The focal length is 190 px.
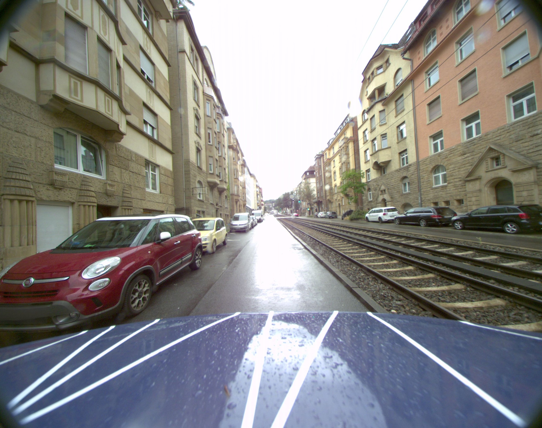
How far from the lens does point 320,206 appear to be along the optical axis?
6533 centimetres

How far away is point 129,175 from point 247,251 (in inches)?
271

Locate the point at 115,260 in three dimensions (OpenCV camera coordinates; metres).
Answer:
(-2.49, 0.71, 3.02)

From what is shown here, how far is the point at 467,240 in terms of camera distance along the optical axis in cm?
902

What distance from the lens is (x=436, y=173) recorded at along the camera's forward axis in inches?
750

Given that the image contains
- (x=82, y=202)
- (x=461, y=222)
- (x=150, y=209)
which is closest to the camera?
(x=82, y=202)

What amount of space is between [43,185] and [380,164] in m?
32.1

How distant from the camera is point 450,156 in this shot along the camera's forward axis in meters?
17.0

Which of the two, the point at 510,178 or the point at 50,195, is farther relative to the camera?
the point at 510,178

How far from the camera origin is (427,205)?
19.7 m

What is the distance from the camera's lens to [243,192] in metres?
47.2

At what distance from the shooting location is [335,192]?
157 ft

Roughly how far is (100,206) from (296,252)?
324 inches

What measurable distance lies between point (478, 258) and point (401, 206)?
20047 mm

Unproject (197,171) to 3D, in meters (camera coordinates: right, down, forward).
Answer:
(-7.08, -4.22, 18.17)

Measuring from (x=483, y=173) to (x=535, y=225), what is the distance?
7.63m

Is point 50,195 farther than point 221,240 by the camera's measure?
No

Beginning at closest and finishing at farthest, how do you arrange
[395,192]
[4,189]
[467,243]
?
[4,189] < [467,243] < [395,192]

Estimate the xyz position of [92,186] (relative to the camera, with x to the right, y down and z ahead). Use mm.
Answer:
(-6903, -1144, 7329)

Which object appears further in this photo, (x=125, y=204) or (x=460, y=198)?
(x=460, y=198)

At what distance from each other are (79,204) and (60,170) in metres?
1.20

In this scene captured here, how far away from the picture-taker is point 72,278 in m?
2.52

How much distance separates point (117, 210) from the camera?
8.49 meters
